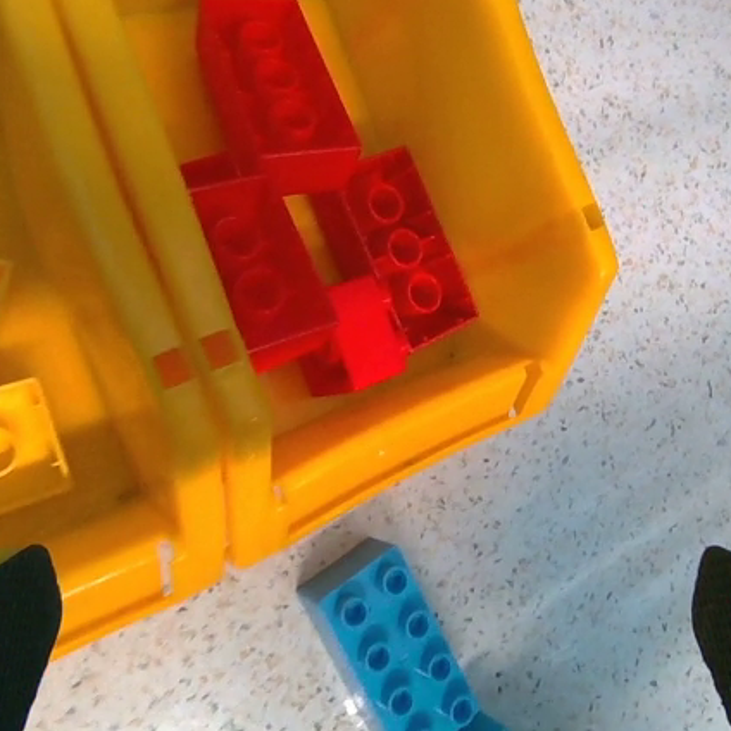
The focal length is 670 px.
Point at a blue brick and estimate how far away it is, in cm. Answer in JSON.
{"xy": [393, 643], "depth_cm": 20.8}
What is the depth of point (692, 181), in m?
0.329
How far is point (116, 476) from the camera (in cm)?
19.3
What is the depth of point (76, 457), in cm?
19.0
